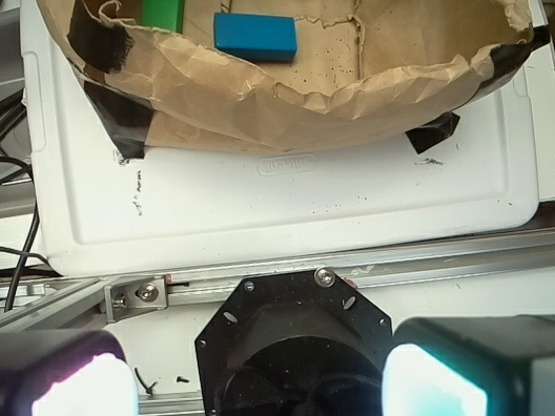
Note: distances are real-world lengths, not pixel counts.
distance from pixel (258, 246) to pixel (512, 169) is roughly 23.1 cm
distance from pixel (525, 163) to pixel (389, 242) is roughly 14.2 cm
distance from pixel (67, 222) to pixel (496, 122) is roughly 38.3 cm
